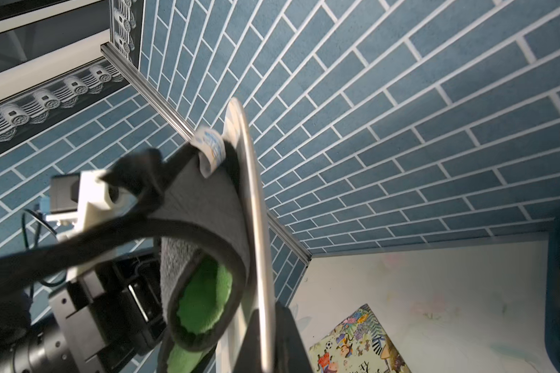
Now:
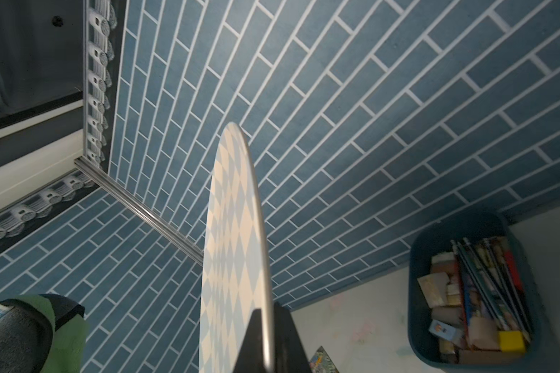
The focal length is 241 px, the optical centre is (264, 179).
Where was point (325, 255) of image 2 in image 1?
[391, 206]
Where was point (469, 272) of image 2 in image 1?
out of view
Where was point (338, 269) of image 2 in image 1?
[403, 224]
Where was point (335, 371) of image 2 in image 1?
[385, 338]
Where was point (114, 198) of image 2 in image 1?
[144, 100]
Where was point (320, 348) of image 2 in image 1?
[365, 306]
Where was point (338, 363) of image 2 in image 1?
[390, 330]
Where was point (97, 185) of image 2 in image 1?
[126, 81]
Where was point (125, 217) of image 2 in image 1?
[156, 123]
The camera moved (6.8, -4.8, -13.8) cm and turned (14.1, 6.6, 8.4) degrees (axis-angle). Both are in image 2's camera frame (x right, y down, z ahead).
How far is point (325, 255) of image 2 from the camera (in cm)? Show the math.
Same point in image 1: (391, 206)
Lens distortion: small, but non-square pixels can throw off triangulation
Estimated depth ≈ 70.3 cm
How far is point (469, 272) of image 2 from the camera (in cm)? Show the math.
Same point in image 1: out of view, so can't triangulate
Estimated depth ≈ 41.2 cm
